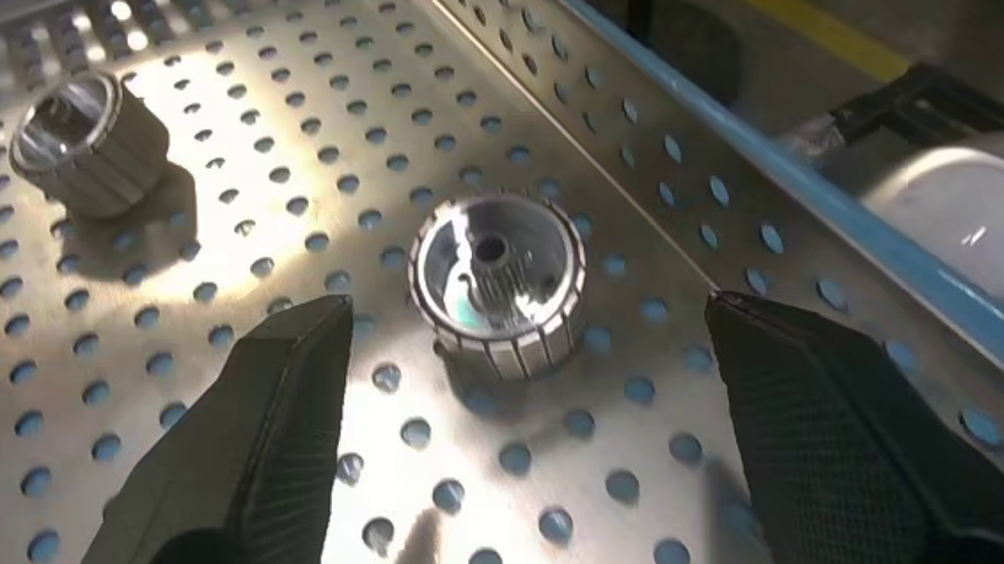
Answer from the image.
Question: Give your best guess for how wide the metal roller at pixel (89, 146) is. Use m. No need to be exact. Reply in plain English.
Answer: 0.04 metres

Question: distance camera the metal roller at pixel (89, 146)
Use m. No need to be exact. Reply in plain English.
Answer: The metal roller at pixel (89, 146) sits about 0.17 metres away.

